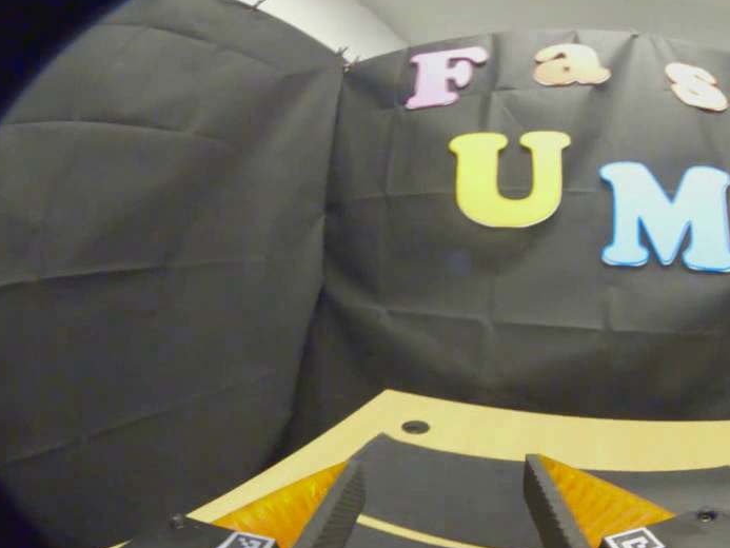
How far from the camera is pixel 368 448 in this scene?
570 mm

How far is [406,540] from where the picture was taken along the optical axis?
306 millimetres

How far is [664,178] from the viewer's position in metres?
0.613

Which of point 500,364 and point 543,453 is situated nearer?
point 543,453

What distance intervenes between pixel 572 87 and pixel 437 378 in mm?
1238

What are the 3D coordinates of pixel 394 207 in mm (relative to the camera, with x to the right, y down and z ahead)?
(104, -288, 1253)

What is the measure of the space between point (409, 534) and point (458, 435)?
13.14 inches

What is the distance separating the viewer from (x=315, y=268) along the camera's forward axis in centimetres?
153.1

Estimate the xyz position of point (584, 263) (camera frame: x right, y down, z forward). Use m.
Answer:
(0.593, -0.045, 0.782)

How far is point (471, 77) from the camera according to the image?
105.3 cm

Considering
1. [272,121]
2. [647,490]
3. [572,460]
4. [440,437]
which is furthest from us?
[272,121]

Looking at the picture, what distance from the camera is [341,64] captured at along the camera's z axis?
1554 millimetres

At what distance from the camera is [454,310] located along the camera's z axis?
3.466ft

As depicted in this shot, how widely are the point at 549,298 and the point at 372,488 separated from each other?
28.96 inches

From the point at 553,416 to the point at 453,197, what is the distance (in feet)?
2.712

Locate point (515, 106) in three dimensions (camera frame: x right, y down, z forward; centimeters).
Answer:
(46.4, -66.7, 93.7)

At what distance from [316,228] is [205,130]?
2.358ft

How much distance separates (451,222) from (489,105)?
0.514 metres

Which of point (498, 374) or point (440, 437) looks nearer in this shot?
point (440, 437)

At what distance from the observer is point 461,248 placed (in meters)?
1.049

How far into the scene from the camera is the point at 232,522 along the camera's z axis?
0.266ft

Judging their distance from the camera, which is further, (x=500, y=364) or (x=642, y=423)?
(x=500, y=364)

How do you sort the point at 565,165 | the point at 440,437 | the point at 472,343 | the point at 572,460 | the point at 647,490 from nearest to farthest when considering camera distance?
the point at 647,490, the point at 572,460, the point at 440,437, the point at 565,165, the point at 472,343
